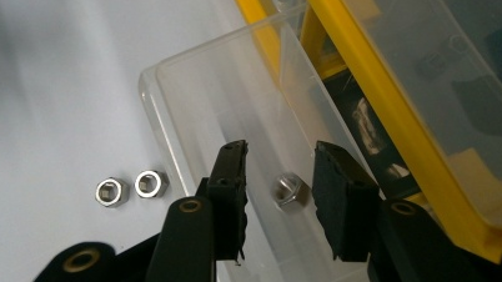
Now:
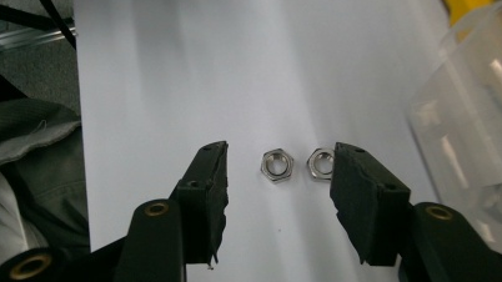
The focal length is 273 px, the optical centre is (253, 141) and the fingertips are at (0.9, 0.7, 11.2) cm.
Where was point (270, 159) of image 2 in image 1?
[105, 187]
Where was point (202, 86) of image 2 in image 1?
[46, 130]
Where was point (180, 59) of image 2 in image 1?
[24, 106]
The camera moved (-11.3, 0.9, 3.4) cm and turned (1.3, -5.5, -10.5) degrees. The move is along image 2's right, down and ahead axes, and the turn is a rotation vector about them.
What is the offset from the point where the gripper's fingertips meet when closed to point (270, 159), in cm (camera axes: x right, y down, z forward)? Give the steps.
Match in image 1: (105, 187)
Lens distortion: small
Without the rotation = (105, 187) rotated by (-1.3, 5.5, 10.5) degrees = (131, 167)
Parallax in x = 131 - 270 = -139 px
Pixels from centre = 131 - 253 = -122 px
Depth = (focal length * move right - pixels from centre * move ahead) / parallax = (273 * (-11.3) - (-122) * 3.4) / (-139) = (-3084.9 - (-414.8)) / (-139) = -2670.1 / (-139) = 19.2 cm
Right of the camera = (x - centre x) * depth / focal length = (270 - 253) * 19.2 / 273 = 1.2 cm
Down from the camera = (y - centre y) * depth / focal length = (159 - 141) * 19.2 / 273 = 1.3 cm
From the fingertips = (right, down, depth) - fingertips = (1.2, 1.3, 19.2) - (0.9, 0.7, 11.2) = (0.3, 0.6, 8.0) cm
If I closed now, would that point be between the fingertips? no
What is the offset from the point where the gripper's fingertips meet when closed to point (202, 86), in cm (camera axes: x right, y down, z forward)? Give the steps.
Match in image 1: (46, 130)
Lens distortion: small
Without the rotation = (46, 130) rotated by (-1.3, 5.5, 10.5) degrees = (89, 104)
Parallax in x = 89 - 202 = -113 px
Pixels from centre = 89 - 253 = -164 px
Depth = (focal length * move right - pixels from centre * move ahead) / parallax = (273 * (-11.3) - (-164) * 3.4) / (-113) = (-3084.9 - (-557.6)) / (-113) = -2527.3 / (-113) = 22.4 cm
Right of the camera = (x - centre x) * depth / focal length = (202 - 253) * 22.4 / 273 = -4.2 cm
Down from the camera = (y - centre y) * depth / focal length = (86 - 141) * 22.4 / 273 = -4.5 cm
From the fingertips = (right, down, depth) - fingertips = (-4.2, -4.5, 22.4) - (0.9, 0.7, 11.2) = (-5.1, -5.2, 11.2) cm
If I closed now, would that point be between the fingertips? no
